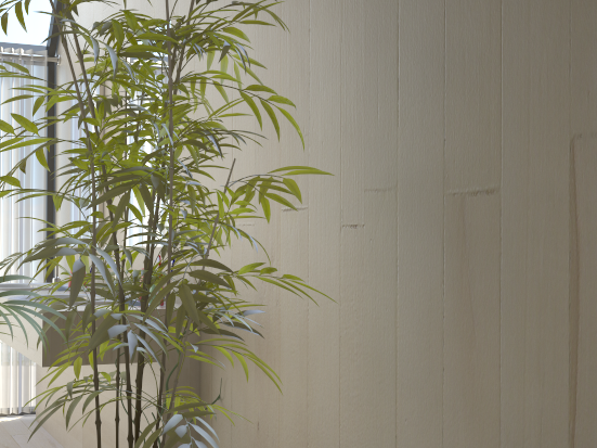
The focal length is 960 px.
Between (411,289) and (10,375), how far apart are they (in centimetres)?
389

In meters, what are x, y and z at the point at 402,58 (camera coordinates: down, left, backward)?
(-0.36, -0.22, -2.08)

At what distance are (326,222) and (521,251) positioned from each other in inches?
30.2

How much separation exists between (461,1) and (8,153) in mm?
4014

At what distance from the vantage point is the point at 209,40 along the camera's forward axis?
2155 millimetres

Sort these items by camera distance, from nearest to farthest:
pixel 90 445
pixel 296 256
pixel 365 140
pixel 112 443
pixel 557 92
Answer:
1. pixel 557 92
2. pixel 365 140
3. pixel 296 256
4. pixel 112 443
5. pixel 90 445

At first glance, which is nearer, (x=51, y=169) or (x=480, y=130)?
(x=480, y=130)

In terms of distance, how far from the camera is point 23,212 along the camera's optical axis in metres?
5.46

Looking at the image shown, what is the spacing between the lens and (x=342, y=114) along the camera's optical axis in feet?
7.65

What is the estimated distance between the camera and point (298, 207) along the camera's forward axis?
8.38 feet

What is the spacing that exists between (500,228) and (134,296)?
78 centimetres

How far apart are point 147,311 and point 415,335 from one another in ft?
1.94

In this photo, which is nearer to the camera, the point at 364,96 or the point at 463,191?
the point at 463,191

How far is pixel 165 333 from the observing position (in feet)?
5.98

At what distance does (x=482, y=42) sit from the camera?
1.82m

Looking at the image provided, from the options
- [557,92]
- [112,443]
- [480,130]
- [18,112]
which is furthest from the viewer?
[18,112]

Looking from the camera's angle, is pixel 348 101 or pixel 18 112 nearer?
pixel 348 101

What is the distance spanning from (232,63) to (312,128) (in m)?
0.64

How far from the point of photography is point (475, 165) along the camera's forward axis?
1.84m

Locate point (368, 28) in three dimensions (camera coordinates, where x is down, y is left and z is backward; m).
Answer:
(-0.45, -0.16, -2.22)

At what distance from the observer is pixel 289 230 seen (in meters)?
2.60

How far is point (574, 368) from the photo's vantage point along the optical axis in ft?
5.18

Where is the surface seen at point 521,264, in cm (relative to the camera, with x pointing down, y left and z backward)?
(7, -39, -171)
